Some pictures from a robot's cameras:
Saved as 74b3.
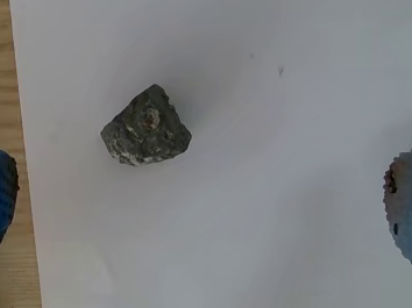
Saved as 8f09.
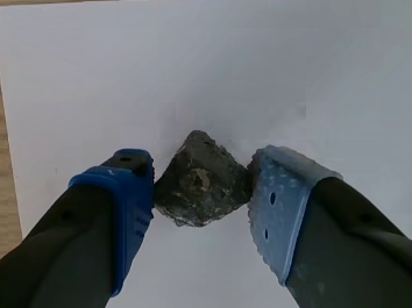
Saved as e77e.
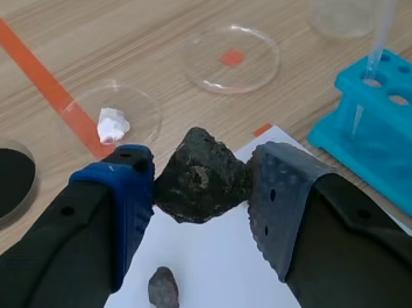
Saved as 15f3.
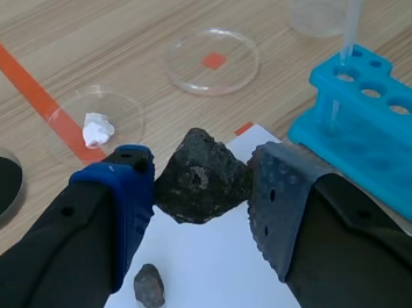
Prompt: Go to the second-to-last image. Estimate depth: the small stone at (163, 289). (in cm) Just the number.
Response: 28.3

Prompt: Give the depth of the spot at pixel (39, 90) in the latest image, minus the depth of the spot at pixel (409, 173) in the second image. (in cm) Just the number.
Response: 30.5

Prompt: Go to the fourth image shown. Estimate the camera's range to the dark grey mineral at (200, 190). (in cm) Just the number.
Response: 14.0

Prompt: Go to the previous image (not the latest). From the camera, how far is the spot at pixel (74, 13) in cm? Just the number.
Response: 49.9

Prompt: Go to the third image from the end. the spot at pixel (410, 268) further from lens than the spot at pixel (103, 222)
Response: No

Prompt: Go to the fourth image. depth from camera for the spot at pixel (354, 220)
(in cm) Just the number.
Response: 10.2

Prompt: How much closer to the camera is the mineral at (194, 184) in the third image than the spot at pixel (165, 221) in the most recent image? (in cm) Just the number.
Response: 20.2

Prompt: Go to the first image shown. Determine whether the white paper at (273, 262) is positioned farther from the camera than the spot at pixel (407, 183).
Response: Yes

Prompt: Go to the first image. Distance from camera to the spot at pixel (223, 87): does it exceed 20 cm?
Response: No

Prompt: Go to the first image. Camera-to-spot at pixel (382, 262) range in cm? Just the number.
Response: 16.4

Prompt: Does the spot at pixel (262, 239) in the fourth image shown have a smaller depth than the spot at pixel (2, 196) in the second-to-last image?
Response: Yes

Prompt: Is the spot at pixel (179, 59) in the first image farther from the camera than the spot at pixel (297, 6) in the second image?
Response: Yes

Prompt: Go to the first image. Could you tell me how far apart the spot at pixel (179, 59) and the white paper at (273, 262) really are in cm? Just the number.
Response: 7.7

